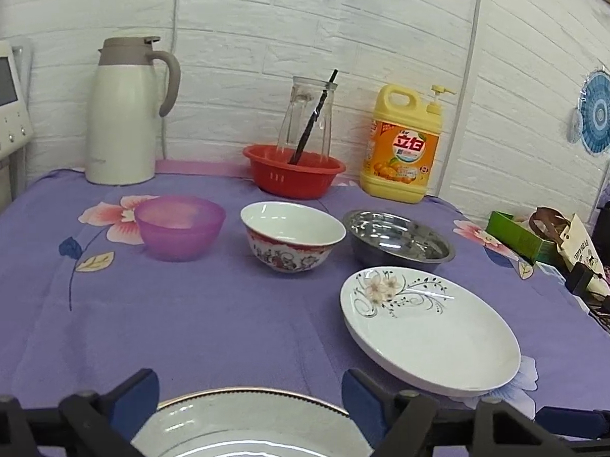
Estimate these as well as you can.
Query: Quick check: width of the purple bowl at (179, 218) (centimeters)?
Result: About 8.3 centimeters
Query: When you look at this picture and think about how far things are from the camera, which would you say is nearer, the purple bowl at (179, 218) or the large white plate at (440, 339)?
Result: The large white plate
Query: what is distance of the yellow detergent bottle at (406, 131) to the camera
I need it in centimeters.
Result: About 64.6 centimeters
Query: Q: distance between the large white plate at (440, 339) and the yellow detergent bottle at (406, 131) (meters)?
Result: About 0.481 meters
